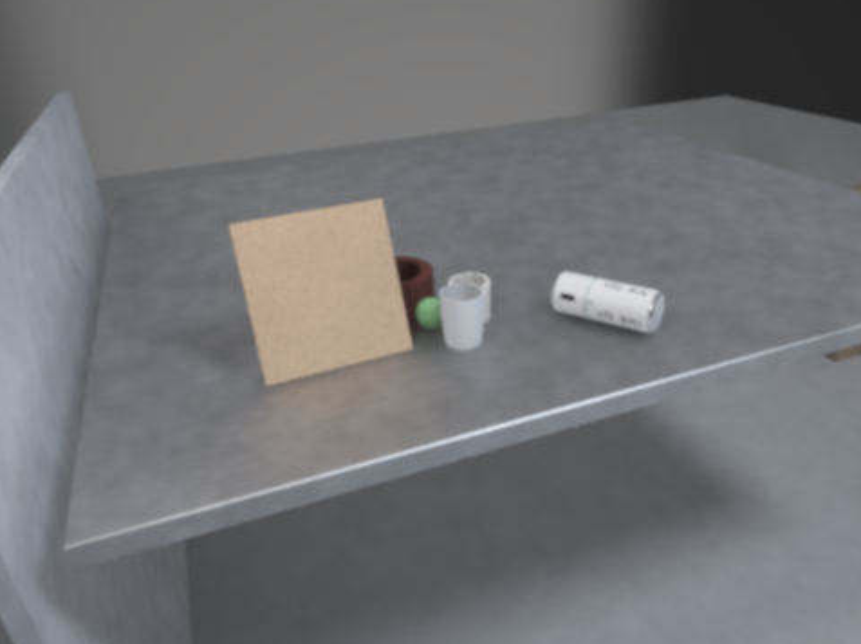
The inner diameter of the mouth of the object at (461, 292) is 50 mm.
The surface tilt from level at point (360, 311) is 67°.
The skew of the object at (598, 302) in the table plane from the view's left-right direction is 35°.
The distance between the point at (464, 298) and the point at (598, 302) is 167 mm.
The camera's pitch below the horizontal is 28°.
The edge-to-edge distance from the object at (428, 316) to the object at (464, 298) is 11 mm.
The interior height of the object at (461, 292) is 59 mm.
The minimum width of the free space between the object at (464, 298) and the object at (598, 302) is 104 mm.
